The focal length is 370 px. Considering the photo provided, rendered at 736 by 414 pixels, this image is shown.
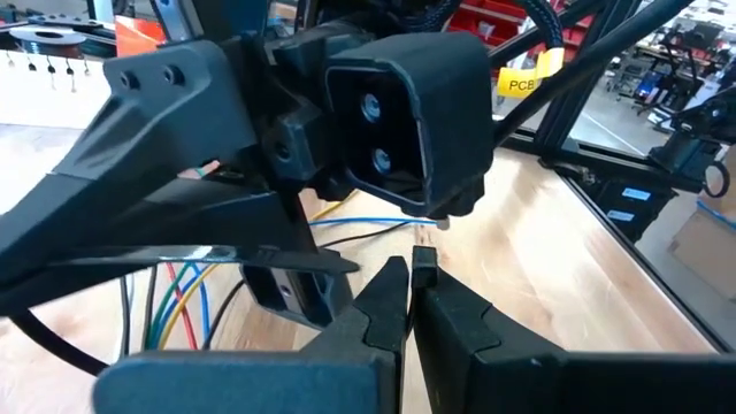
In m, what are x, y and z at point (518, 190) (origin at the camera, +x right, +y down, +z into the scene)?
(0.180, -0.024, 0.454)

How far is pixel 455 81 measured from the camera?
3.86 inches

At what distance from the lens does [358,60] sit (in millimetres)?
107

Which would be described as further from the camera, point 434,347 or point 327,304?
point 327,304

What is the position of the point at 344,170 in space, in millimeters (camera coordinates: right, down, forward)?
(-10, -15, 140)

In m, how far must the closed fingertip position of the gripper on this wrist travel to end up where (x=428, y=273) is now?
0.02

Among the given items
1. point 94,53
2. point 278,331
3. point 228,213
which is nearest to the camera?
point 228,213

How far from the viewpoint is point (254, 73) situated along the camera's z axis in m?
0.12

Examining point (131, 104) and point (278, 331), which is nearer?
point (131, 104)

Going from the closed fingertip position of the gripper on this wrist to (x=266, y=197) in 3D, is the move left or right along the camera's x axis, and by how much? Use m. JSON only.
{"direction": "left", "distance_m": 0.044}

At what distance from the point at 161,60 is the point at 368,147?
0.07 m

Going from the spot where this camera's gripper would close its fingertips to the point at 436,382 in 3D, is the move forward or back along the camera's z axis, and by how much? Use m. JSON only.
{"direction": "back", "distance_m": 0.033}

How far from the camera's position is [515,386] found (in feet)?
0.14

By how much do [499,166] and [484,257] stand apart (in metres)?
0.23

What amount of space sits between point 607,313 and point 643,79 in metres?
4.76

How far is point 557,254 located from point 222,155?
1.087 ft

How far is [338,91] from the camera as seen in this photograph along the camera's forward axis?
121 millimetres

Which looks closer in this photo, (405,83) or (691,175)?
(405,83)

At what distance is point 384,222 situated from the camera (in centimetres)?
32.7

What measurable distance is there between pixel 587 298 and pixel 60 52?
60.9 centimetres

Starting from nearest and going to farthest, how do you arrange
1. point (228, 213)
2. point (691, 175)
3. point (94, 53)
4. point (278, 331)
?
point (228, 213), point (278, 331), point (94, 53), point (691, 175)

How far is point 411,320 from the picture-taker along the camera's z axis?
3.65 inches

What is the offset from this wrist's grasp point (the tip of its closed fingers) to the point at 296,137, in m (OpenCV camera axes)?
(-0.034, -0.042, 0.009)

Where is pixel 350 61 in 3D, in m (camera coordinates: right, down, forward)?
(-0.006, -0.044, 0.110)

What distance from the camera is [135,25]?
0.44 meters

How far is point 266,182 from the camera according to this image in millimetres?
129

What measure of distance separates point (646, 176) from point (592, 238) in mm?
283
